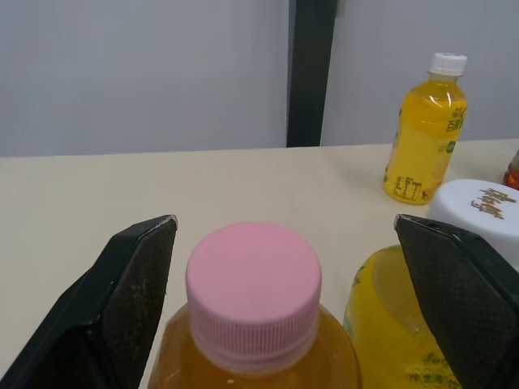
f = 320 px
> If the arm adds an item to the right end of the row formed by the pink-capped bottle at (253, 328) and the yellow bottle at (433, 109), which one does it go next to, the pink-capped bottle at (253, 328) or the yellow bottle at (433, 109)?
the yellow bottle
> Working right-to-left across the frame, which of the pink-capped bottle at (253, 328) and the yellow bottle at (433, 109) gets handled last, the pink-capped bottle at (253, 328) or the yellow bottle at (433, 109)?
the pink-capped bottle
